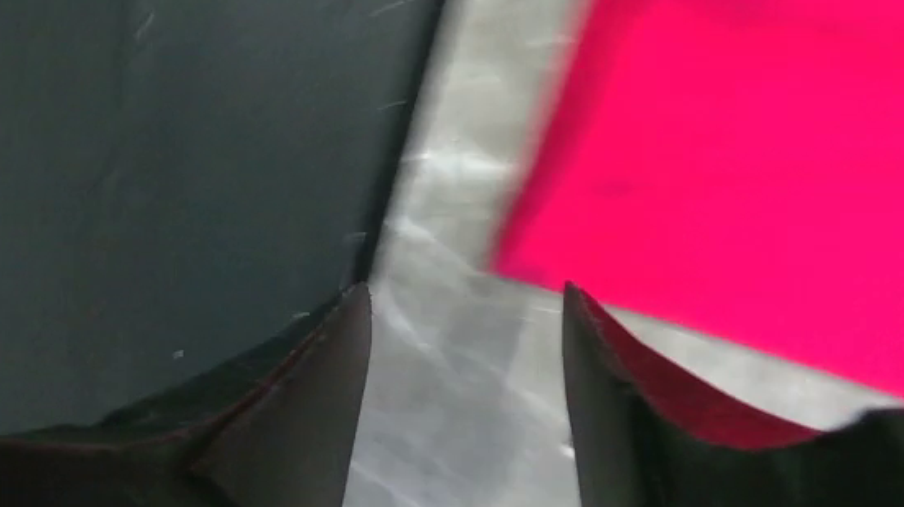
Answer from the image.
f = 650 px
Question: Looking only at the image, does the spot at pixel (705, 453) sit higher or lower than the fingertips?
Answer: Lower

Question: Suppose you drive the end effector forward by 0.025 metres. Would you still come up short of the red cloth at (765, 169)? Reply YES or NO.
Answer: YES

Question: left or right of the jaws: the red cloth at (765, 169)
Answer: Right

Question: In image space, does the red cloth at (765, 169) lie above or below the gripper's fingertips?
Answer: Above

